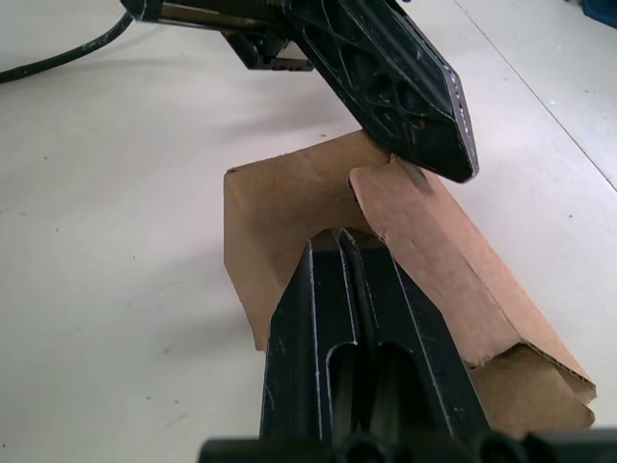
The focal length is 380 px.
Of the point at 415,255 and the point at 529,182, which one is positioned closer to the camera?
the point at 415,255

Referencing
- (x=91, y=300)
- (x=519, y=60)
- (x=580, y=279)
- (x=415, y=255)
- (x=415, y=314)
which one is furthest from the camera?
(x=519, y=60)

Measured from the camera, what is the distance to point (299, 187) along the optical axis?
116 millimetres

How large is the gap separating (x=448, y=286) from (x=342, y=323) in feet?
0.142

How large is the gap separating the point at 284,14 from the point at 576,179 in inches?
8.67

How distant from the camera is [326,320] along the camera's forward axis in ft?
0.207

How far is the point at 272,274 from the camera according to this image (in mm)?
104

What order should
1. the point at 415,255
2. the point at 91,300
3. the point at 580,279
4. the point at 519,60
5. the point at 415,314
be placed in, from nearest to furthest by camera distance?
the point at 415,314
the point at 415,255
the point at 91,300
the point at 580,279
the point at 519,60

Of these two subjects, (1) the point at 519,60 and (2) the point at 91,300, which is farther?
(1) the point at 519,60

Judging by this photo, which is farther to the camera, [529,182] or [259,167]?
[529,182]

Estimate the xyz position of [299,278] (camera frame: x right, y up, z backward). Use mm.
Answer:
(-2, -9, -74)

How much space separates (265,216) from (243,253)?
0.056 feet

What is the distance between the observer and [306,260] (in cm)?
7.9

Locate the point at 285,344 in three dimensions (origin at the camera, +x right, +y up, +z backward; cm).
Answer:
(-0.4, -1.8, -6.2)

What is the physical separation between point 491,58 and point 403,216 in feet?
0.833

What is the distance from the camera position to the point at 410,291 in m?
0.072

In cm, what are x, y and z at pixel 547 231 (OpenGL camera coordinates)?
(13.3, 0.0, -21.0)

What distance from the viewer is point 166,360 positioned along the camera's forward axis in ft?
0.444

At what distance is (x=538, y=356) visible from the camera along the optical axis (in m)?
0.089

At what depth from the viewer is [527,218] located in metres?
0.213

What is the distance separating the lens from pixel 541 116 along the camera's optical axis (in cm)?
26.7

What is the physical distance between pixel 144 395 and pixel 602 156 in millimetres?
306

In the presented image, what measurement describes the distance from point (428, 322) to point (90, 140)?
0.176 m
